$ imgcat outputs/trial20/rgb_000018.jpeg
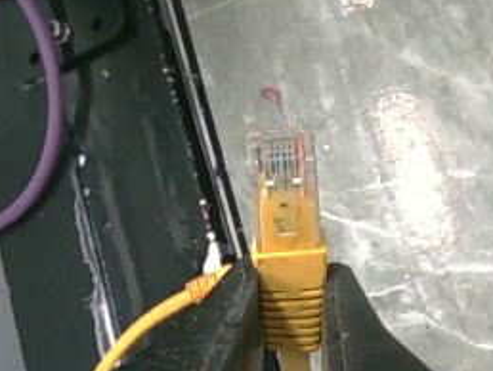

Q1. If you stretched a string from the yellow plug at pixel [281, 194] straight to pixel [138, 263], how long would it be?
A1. 9.0 inches

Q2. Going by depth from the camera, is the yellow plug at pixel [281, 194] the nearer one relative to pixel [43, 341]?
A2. yes

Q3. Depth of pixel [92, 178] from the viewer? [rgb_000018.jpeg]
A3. 14.4 inches

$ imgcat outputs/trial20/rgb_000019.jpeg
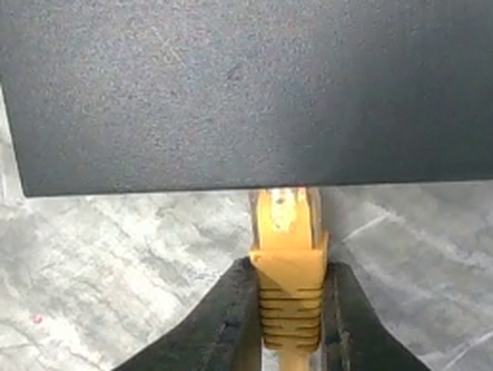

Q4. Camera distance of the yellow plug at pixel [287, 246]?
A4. 5.2 inches

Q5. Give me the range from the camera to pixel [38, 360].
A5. 6.8 inches

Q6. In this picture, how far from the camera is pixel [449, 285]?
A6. 5.7 inches

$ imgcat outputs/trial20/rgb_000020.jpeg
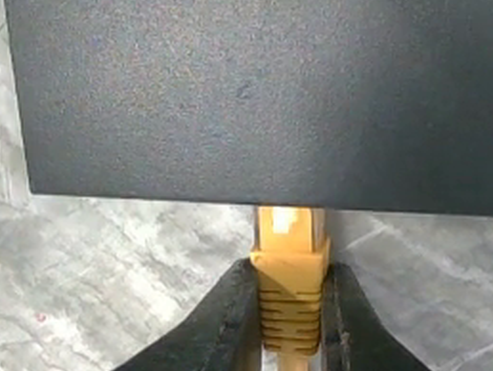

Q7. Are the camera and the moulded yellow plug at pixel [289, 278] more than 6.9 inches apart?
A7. no

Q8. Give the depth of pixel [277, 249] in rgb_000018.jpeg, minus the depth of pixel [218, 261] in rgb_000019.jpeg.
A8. -0.9 inches

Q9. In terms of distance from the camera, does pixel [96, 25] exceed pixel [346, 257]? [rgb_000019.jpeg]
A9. no

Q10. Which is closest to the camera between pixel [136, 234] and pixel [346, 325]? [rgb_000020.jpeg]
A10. pixel [346, 325]

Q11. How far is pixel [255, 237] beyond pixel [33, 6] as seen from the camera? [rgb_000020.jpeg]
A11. 0.8 inches

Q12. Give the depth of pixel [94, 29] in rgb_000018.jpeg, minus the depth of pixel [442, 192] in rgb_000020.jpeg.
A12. 10.0 inches

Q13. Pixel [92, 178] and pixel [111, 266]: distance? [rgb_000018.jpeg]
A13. 1.7 inches

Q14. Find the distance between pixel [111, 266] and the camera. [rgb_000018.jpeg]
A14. 14.0 inches

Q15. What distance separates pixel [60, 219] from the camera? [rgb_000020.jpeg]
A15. 6.5 inches

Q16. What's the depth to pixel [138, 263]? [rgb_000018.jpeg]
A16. 13.7 inches

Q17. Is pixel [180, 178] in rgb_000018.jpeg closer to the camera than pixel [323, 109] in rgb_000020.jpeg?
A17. no

